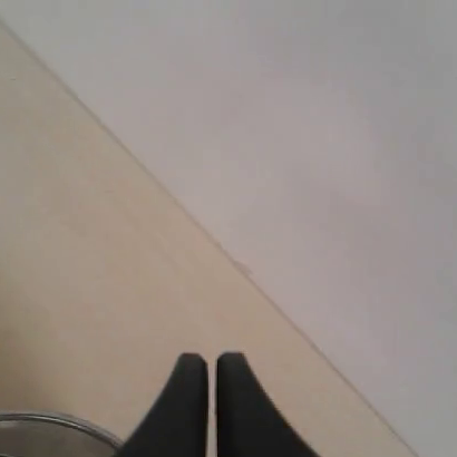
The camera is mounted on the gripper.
<question>Would the bowl located at [42, 429] remain out ahead of the end effector after it moves 10 cm forward? Return JSON.</question>
<answer>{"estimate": true}</answer>
<question>In the left-right direction, how far is the bowl located at [42, 429] from the fingers in centimetres? Return JSON. Count right as positive.</question>
<answer>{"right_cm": -11.1}</answer>
<question>Along the gripper frame's vertical axis, how far is the bowl located at [42, 429] from where the gripper points in centimetres? Return JSON. Use signs: + is down.</question>
<answer>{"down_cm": 16.5}</answer>
